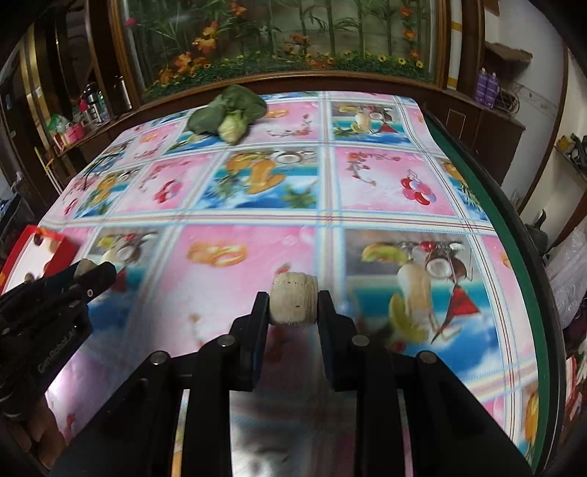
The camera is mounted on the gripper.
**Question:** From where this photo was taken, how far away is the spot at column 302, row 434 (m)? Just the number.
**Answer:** 0.090

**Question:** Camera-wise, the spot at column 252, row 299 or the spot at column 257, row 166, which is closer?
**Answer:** spot at column 252, row 299

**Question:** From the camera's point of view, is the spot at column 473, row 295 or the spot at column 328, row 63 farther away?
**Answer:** spot at column 328, row 63

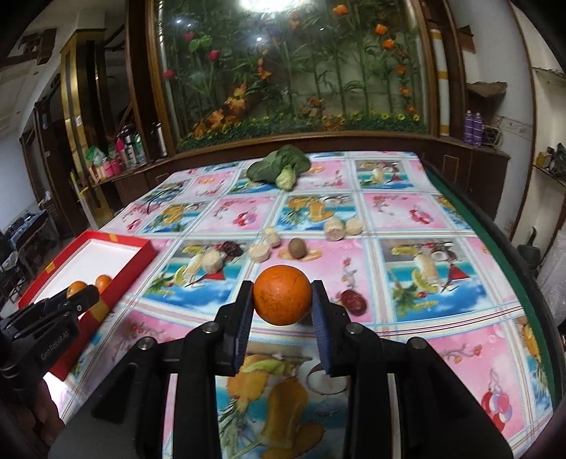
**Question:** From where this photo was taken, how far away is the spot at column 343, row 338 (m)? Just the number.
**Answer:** 0.069

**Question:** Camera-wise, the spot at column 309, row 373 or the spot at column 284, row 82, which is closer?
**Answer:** spot at column 309, row 373

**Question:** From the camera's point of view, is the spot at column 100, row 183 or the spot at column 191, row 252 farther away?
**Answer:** spot at column 100, row 183

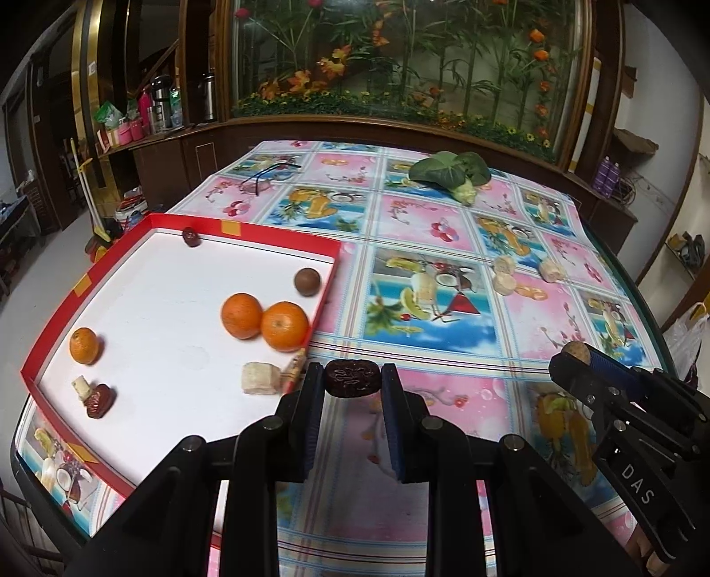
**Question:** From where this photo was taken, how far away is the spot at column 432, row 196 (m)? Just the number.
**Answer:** 0.421

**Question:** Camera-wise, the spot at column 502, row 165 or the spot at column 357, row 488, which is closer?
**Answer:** spot at column 357, row 488

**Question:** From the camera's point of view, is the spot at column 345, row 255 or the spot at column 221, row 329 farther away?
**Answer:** spot at column 345, row 255

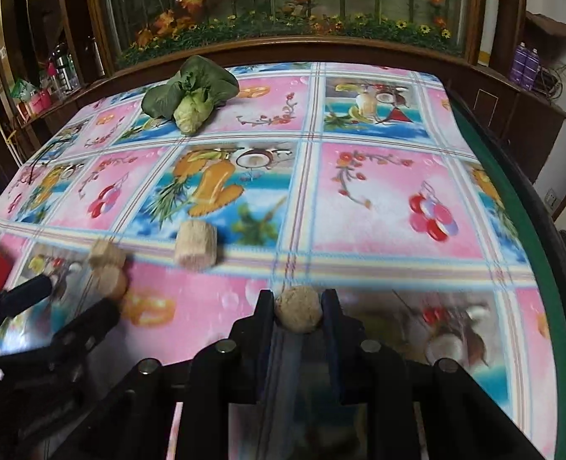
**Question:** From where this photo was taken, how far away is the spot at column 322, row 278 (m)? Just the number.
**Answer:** 0.143

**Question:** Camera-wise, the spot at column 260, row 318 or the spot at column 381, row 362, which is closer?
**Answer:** spot at column 381, row 362

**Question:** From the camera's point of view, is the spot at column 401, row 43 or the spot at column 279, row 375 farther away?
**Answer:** spot at column 401, row 43

